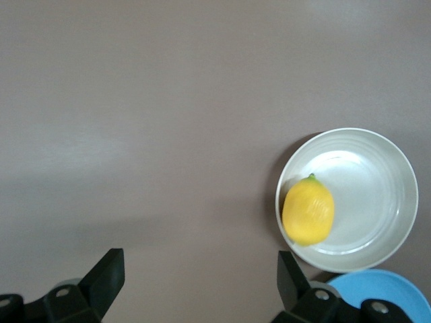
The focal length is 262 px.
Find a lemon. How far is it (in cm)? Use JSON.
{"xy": [307, 212], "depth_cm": 30.9}
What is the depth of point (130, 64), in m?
0.350
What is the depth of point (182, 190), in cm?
36.1
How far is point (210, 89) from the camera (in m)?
0.356
